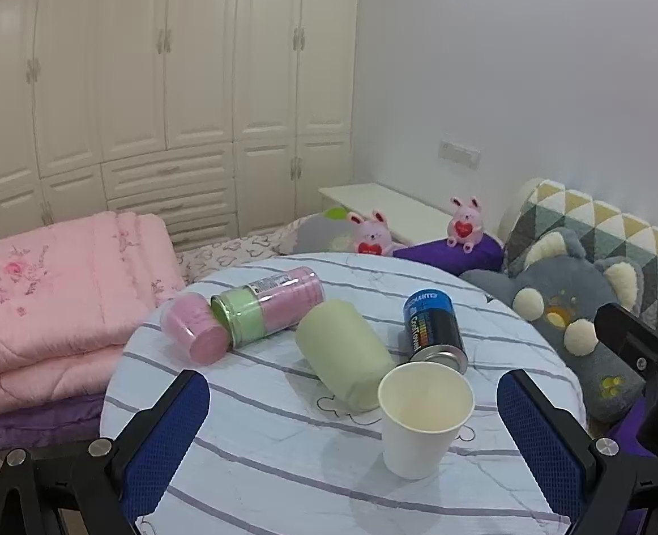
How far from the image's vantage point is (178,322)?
360 mm

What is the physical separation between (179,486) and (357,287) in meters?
0.377

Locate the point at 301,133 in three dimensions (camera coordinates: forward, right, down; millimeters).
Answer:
(2032, -175, -820)

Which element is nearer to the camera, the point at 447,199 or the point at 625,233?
the point at 625,233

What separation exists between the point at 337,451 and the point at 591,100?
1250 millimetres

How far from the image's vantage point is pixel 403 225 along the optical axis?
4.708 feet

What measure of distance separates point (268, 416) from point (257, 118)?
1.888 metres

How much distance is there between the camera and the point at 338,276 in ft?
1.827

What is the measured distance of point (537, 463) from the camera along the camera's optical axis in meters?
0.072

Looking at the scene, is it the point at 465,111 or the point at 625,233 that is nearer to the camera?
the point at 625,233

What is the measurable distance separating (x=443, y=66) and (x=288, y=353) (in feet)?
5.017

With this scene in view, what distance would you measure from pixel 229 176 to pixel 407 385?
1.902 metres

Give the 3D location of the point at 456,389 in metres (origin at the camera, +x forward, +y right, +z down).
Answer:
(0.250, 0.100, 0.096)

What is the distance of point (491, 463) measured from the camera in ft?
0.831

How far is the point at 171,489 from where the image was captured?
0.744 ft

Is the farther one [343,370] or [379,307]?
[379,307]

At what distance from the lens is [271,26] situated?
1.636 m

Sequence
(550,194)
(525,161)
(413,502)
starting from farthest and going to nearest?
(525,161), (550,194), (413,502)

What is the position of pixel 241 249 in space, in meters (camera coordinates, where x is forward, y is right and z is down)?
(1.600, -0.409, -0.086)

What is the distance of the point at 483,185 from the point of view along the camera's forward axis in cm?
135.2

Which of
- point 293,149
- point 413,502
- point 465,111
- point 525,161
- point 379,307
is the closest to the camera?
point 413,502

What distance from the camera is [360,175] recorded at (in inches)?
86.21

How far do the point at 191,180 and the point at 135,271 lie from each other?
1038 mm
